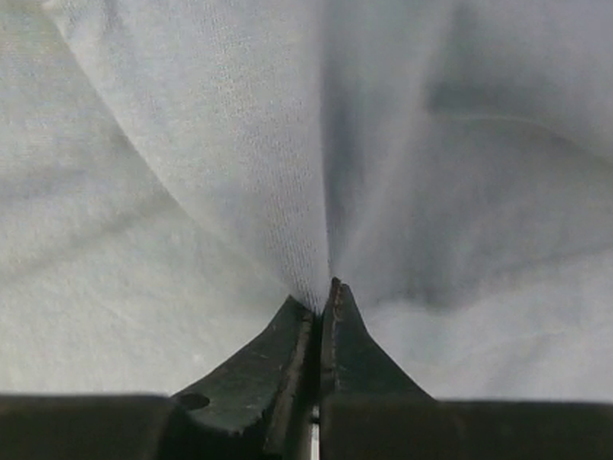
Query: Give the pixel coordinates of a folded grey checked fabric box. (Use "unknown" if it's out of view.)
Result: unknown
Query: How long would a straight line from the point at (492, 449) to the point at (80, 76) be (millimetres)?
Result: Approximately 130 mm.
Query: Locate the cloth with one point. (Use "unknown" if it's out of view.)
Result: (289, 171)
